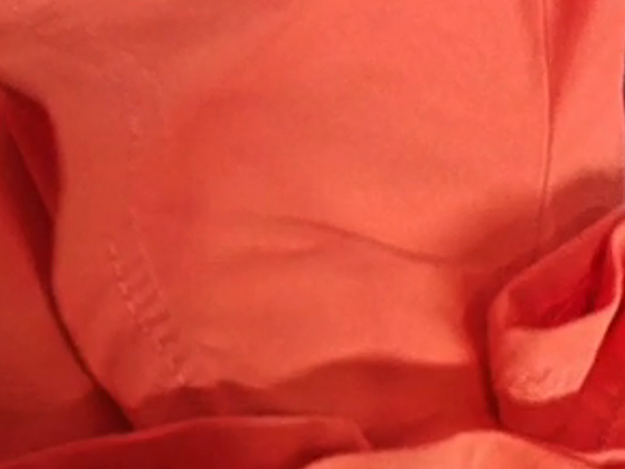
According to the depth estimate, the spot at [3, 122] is 9.8 cm from the camera.
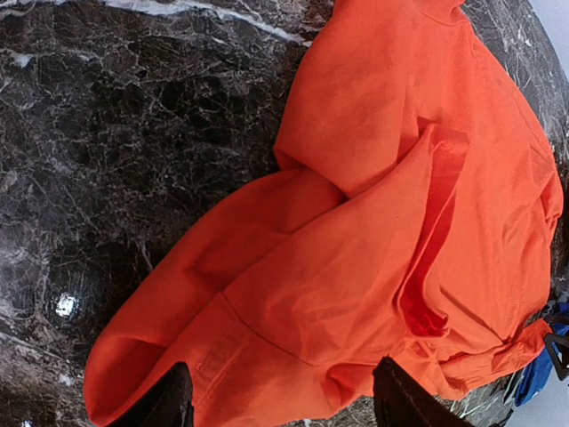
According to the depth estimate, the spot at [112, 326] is 10.9 cm from the camera.
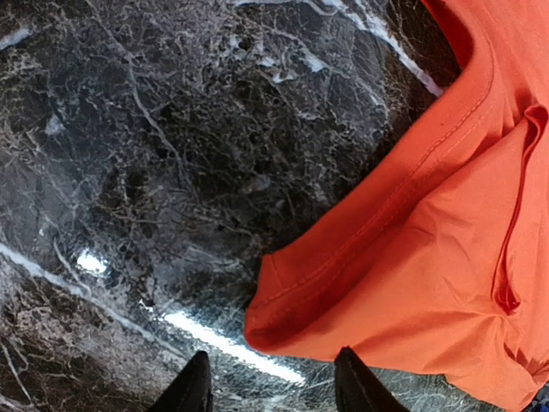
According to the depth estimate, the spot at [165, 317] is 11.5 cm from the camera.
